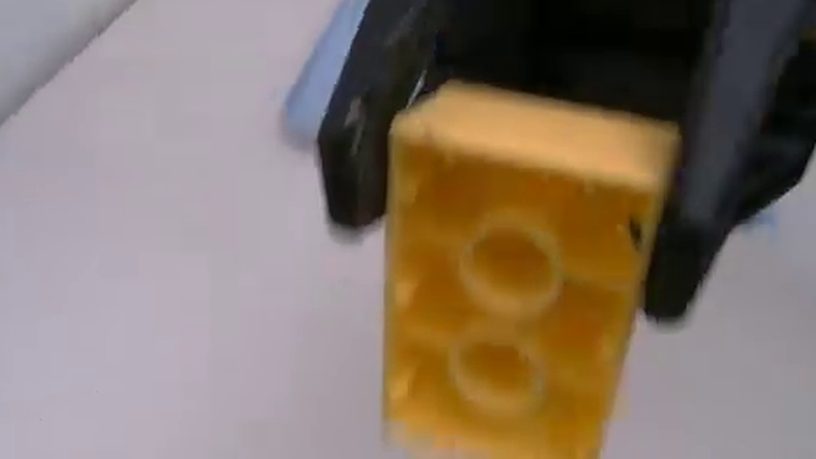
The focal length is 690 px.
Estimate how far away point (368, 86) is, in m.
0.072
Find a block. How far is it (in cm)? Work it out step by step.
Pixel: (510, 293)
Opposite edges: (388, 260), (634, 316)
Size in the image = √((634 - 388)² + (316 - 260)²) = 252 px
Physical size ≈ 2.8 cm
Distance = focal length · physical size / size in the image = 690 · 2.8 / 252 = 7.7 cm
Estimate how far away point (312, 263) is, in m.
0.421
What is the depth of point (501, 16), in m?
0.120
